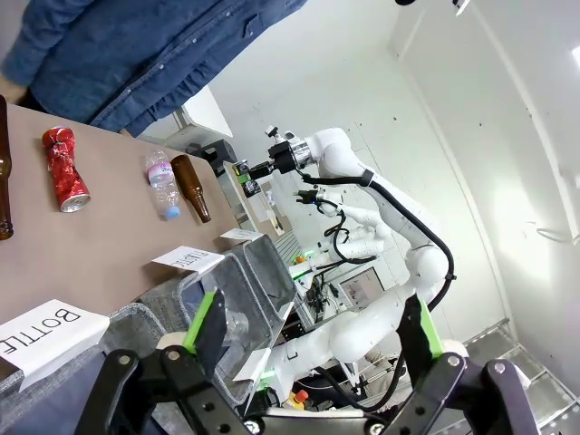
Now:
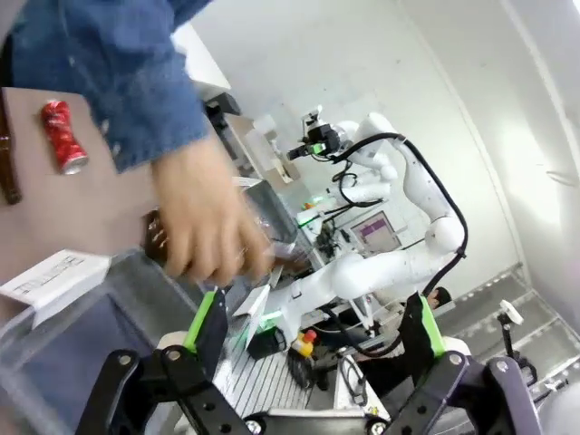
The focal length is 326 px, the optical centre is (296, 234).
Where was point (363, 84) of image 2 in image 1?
[359, 139]
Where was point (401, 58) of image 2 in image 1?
[397, 114]
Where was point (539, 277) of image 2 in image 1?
[526, 332]
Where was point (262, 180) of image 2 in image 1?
[262, 234]
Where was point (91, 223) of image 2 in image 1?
[87, 270]
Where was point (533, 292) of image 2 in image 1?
[520, 347]
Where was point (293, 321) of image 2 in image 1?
[285, 381]
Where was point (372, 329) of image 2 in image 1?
[358, 386]
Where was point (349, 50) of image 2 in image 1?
[347, 104]
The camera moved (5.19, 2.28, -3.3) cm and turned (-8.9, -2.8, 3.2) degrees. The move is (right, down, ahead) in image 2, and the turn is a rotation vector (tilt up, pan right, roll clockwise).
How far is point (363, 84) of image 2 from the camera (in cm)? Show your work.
Match in image 1: (359, 139)
Lens distortion: too large to triangulate
Depth by eye ≈ 327.5 cm
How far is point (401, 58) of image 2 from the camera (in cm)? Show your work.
Match in image 1: (397, 114)
Lens distortion: too large to triangulate
Depth by eye ≈ 312.6 cm
